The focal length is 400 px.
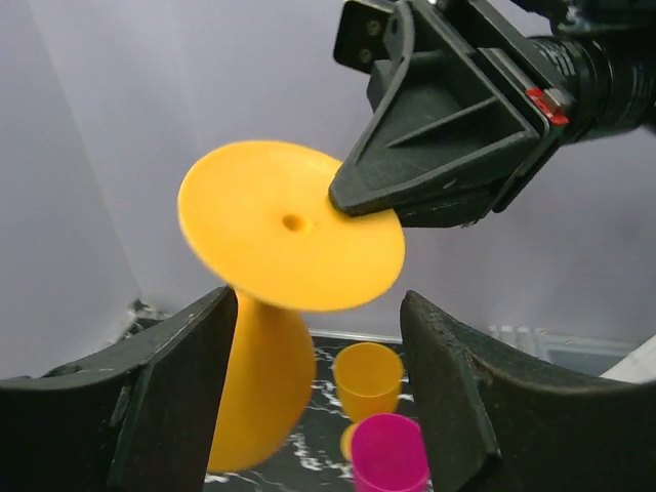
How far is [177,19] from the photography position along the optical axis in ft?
1.77

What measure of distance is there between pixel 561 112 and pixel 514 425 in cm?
13.4

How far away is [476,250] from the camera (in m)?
0.65

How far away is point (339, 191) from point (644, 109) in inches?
7.20

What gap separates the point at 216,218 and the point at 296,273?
0.03 m

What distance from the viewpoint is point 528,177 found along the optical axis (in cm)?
17.5

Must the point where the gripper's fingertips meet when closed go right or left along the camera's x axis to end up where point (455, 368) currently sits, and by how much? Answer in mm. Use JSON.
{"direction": "right", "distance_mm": 31}

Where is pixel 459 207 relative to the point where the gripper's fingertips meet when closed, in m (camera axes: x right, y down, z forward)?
(0.061, -0.036, 0.022)

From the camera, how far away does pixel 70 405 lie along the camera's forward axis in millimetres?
54

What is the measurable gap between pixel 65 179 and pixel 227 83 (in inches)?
13.54

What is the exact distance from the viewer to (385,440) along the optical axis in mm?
440

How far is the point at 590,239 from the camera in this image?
0.60 metres

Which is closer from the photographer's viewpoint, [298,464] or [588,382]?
[588,382]

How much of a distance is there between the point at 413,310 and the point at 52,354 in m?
0.77

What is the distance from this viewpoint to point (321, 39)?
51.2cm

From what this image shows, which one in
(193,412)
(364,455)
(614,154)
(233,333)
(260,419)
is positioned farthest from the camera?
(614,154)

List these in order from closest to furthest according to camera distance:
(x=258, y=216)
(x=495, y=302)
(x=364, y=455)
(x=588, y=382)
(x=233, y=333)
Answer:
(x=588, y=382) < (x=258, y=216) < (x=233, y=333) < (x=364, y=455) < (x=495, y=302)

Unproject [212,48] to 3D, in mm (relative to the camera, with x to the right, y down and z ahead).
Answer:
(-149, -276, 550)

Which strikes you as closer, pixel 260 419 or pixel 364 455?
pixel 260 419

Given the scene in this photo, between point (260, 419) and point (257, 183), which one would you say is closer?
point (257, 183)

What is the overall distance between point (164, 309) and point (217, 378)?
0.82m

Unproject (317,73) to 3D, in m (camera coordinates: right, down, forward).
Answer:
(-0.004, -0.236, 0.537)

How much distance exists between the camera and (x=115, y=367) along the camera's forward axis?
7.8 centimetres

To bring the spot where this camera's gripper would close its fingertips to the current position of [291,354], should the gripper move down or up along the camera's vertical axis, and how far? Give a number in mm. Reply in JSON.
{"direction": "down", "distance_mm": 26}

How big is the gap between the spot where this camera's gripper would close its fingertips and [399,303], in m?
0.62

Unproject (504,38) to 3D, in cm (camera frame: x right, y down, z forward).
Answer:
(7.8, -8.9, 16.8)

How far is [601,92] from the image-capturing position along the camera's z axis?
0.19 metres
